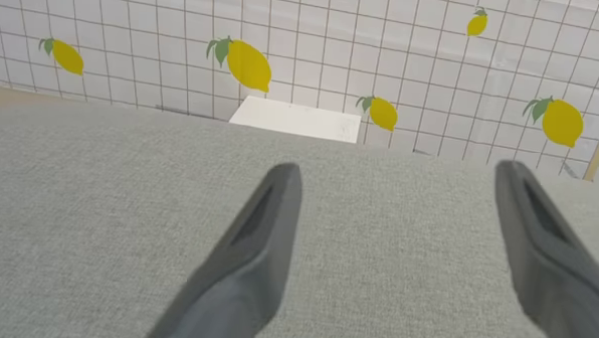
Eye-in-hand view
The distance between the camera and the spot at (10,222) comes out to 296 millimeters.
The distance between the camera and the spot at (278,113) comes out to 896 millimeters.
The distance between the camera and the spot at (502,15) comes out to 762 millimeters.
The distance between the camera and the spot at (39,11) comes out to 918 millimeters.
The distance between the camera and the spot at (418,248) comes out to 290 millimeters.
The distance between the camera and the spot at (444,109) comes out to 871 millimeters.
Measured from the camera, the spot at (393,225) is 308 millimeters away.
